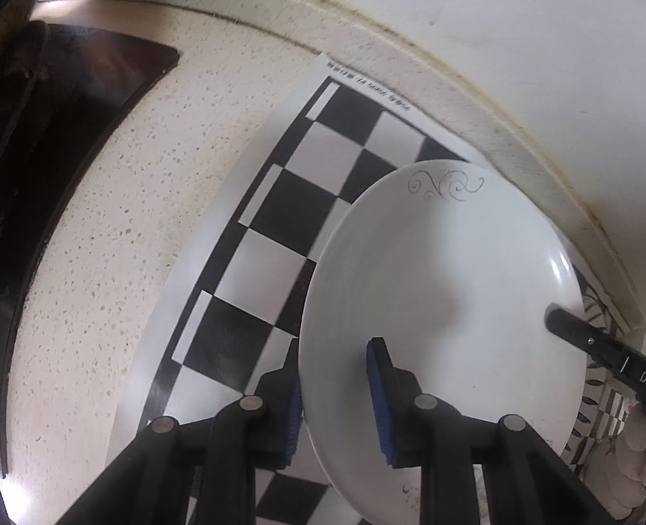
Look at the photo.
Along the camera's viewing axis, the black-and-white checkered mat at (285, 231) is 228 millimeters out.
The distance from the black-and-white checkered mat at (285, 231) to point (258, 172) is 54 millimeters.
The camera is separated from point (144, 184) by 203 millimeters.
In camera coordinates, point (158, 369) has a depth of 187 millimeters.
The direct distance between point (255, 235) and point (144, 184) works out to 105 millimeters.
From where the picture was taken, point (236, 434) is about 63 millimeters away.
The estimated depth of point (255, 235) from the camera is 222 millimeters.
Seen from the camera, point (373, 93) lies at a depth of 269 millimeters.
